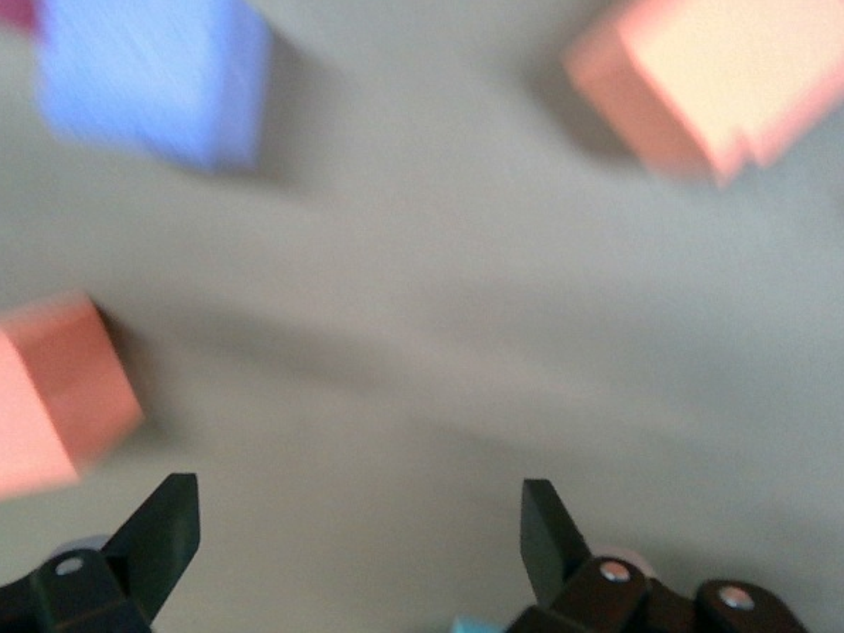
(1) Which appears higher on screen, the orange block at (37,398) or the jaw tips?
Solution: the orange block at (37,398)
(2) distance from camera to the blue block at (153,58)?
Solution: 180 mm
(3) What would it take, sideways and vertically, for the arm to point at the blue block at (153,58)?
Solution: 69 mm to the left, 140 mm up
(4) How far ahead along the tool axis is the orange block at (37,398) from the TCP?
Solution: 55 mm
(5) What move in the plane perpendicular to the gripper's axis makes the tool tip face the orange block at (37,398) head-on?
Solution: 133 mm to the left, 18 mm up
